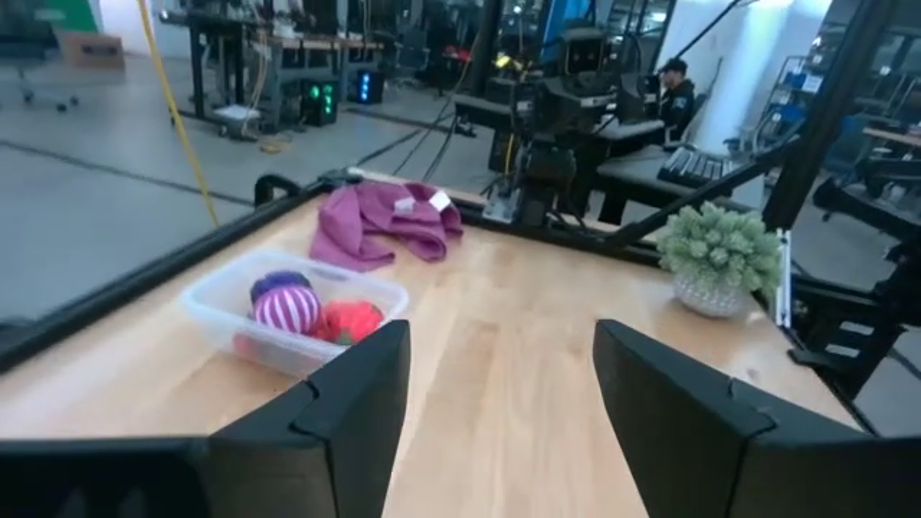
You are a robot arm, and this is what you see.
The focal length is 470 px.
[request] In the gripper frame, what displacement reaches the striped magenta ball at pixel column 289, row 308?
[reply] Left: 15.4 centimetres, down: 10.9 centimetres, forward: 24.9 centimetres.
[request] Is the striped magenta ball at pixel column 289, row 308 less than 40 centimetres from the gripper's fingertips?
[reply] Yes.
